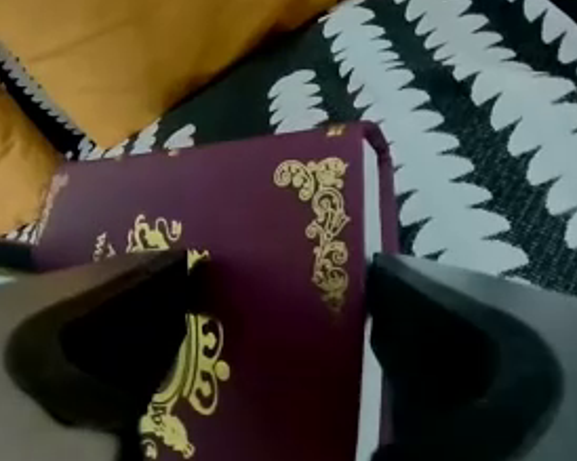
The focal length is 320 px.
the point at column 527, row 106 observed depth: 13cm
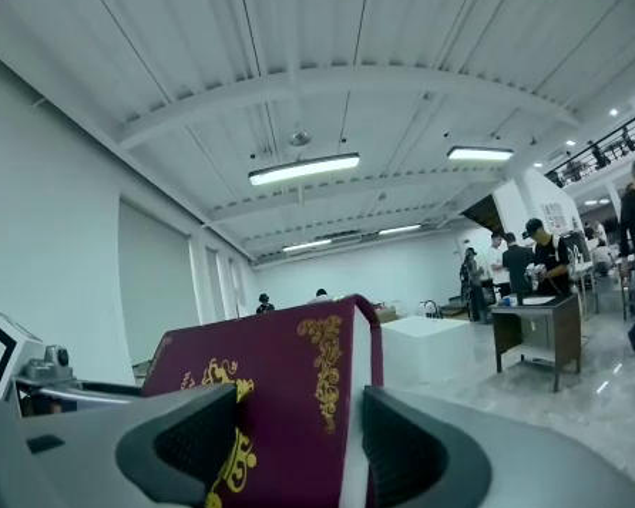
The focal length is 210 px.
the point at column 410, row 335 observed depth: 242cm
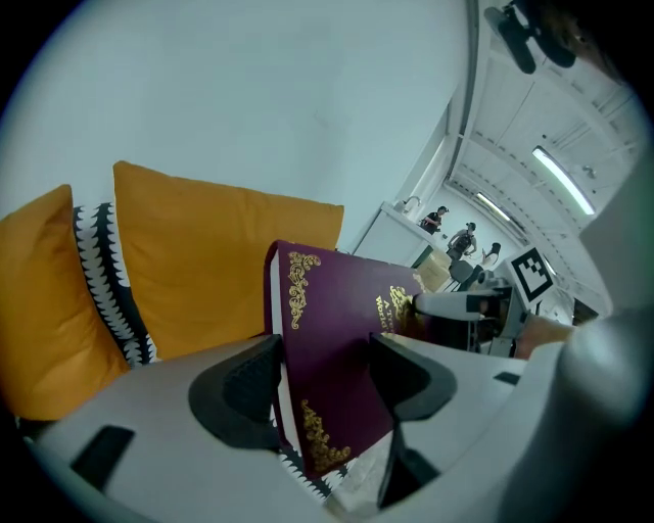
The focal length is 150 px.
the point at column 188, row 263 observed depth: 20cm
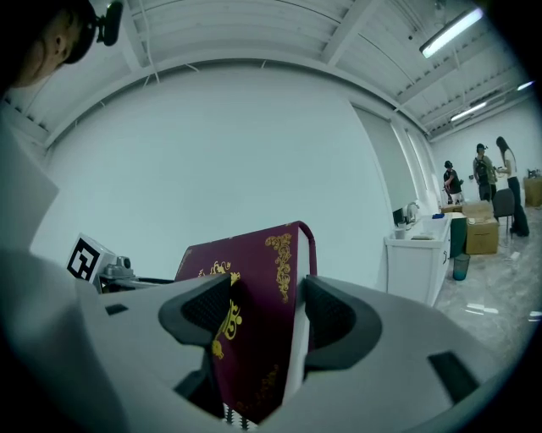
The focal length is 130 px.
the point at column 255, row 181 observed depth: 74cm
